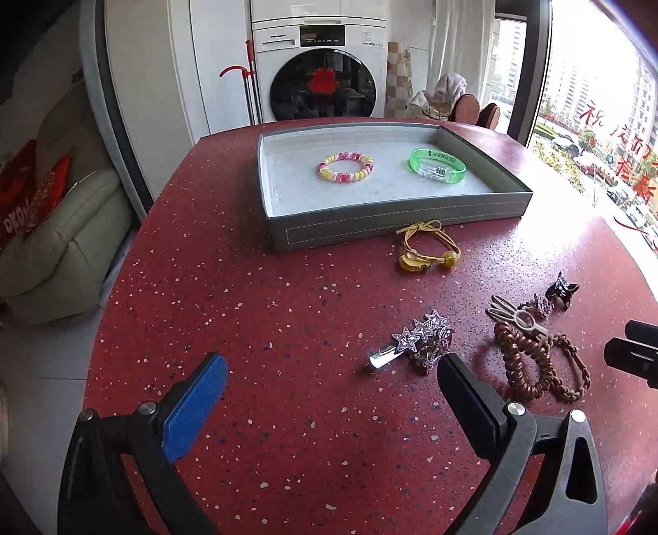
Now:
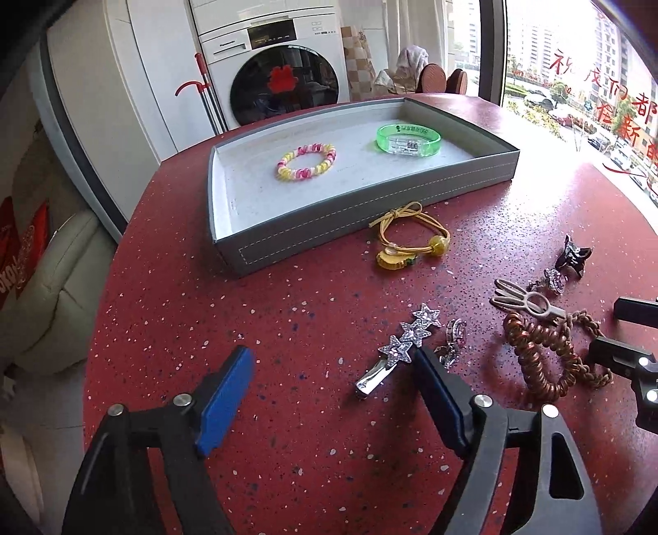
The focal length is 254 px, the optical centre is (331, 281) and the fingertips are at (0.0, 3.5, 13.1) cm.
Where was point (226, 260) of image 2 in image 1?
[272, 237]
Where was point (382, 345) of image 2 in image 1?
[395, 330]
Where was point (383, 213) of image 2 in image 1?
[409, 225]
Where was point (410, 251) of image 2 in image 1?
[427, 259]
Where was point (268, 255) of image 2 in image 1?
[308, 240]
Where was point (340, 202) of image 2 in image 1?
[373, 209]
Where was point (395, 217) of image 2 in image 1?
[418, 229]
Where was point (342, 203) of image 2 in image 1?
[375, 209]
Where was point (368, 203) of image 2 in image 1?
[395, 213]
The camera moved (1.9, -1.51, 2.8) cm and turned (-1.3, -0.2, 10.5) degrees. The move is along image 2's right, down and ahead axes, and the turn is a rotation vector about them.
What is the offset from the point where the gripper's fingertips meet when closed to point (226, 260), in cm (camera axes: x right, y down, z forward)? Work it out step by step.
In image 1: (272, 237)
Lens distortion: too large to triangulate
Depth ≈ 15.4 cm
Right of the camera ≈ -6.8 cm
Down from the camera ≈ -1.3 cm
From the fingertips = (right, down, depth) - fingertips = (-6.8, -1.3, 15.4) - (0.0, 3.5, 13.1) = (-6.8, -4.8, 2.3) cm
Between the fingers? no
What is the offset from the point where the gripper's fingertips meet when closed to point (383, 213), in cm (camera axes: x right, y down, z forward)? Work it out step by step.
In image 1: (409, 225)
Lens distortion: too large to triangulate
Depth ≈ 17.7 cm
Right of the camera ≈ 3.8 cm
Down from the camera ≈ -4.9 cm
From the fingertips = (right, down, depth) - fingertips = (3.8, -4.9, 17.7) - (0.0, 3.5, 13.1) = (3.8, -8.4, 4.6) cm
Between the fingers? no
